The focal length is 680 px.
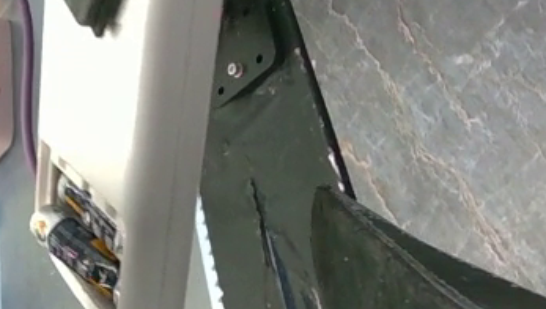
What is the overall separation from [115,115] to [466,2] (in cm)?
27.4

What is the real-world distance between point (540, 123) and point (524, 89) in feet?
0.06

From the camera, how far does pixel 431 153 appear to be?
14.19 inches

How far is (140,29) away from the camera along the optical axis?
0.370 feet

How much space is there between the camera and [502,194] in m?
0.33

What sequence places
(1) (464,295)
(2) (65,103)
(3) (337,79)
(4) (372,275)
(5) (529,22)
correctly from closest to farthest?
(1) (464,295)
(4) (372,275)
(2) (65,103)
(5) (529,22)
(3) (337,79)

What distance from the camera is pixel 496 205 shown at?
13.09 inches

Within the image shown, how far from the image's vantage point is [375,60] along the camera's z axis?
15.47 inches

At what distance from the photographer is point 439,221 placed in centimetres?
35.1

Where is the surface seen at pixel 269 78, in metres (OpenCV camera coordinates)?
(-0.003, -0.050, 0.449)

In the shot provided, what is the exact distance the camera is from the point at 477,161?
34.2 centimetres

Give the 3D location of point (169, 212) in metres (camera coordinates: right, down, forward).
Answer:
(-0.019, 0.011, 0.125)

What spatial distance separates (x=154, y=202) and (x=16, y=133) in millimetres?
677

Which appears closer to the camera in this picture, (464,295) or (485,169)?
(464,295)

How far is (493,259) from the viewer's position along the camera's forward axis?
0.33 m

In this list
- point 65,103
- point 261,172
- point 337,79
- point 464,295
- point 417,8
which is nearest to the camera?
point 464,295

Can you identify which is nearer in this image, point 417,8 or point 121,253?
point 121,253

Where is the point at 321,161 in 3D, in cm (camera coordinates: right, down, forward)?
(2.6, 0.4, 40.9)

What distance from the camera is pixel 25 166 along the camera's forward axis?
0.71m

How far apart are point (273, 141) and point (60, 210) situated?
0.29 meters

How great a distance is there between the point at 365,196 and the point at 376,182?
0.033 feet

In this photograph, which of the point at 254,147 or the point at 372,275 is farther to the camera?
the point at 254,147

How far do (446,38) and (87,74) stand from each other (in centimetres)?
26.5
